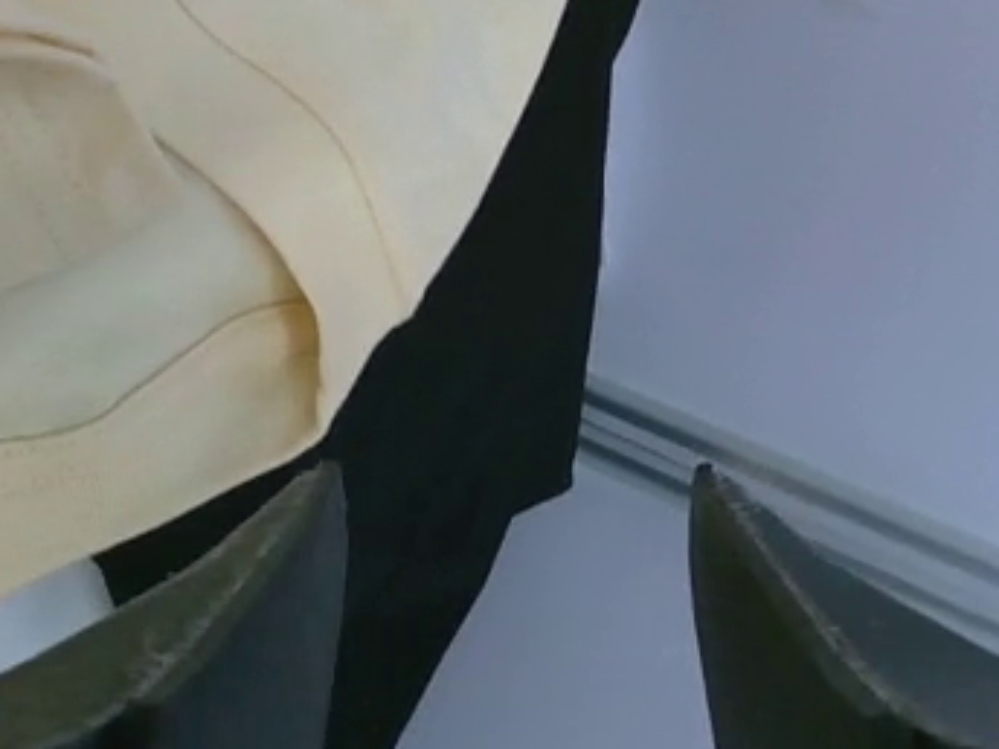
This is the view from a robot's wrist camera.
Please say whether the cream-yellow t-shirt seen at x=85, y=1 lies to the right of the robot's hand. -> No.
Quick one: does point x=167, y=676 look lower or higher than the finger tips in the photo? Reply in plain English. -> In the photo, point x=167, y=676 appears lower than the finger tips.
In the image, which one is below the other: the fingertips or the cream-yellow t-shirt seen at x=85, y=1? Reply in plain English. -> The fingertips appear below the cream-yellow t-shirt seen at x=85, y=1 in the image.
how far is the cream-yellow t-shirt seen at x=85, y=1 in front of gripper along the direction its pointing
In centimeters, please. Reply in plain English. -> The forward offset of the cream-yellow t-shirt seen at x=85, y=1 from the gripper's fingertips along the tool axis is 7.6 cm.
